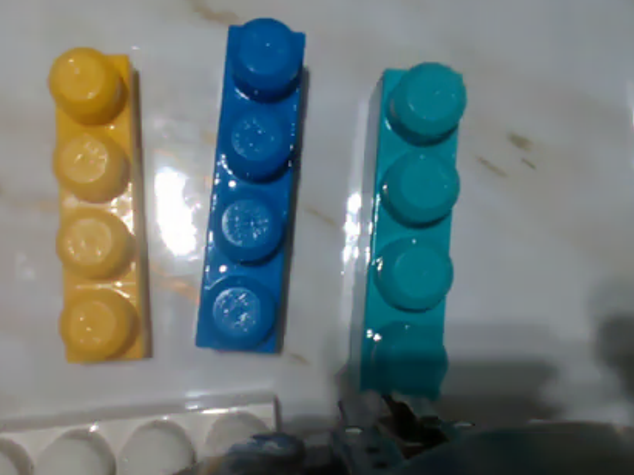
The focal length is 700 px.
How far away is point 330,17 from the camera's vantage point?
311 mm

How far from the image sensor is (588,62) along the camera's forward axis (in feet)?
1.044

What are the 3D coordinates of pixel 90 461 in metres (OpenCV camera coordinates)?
(-0.077, 0.076, 0.230)

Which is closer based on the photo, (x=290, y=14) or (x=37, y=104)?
(x=37, y=104)

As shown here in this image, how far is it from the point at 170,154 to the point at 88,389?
10.3 centimetres

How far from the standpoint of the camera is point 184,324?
0.283 m

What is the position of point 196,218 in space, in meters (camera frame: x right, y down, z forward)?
(-0.050, -0.008, 0.289)

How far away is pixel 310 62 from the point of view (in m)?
0.306

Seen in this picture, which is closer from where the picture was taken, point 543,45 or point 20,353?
point 20,353

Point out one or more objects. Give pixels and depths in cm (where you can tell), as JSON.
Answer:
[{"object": "teal brick", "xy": [415, 221]}, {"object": "blue brick", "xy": [252, 192], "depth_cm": 24.3}, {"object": "yellow brick", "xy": [94, 207]}]

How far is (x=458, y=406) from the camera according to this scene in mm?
297

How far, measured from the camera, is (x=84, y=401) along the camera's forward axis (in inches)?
10.85

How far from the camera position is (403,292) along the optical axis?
9.50 inches

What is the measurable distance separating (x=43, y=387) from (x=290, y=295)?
4.21 inches

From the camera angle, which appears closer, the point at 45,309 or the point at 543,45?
the point at 45,309

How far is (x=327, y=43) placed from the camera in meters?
0.309

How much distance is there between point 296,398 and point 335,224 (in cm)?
7.5

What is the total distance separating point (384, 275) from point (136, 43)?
0.150 m
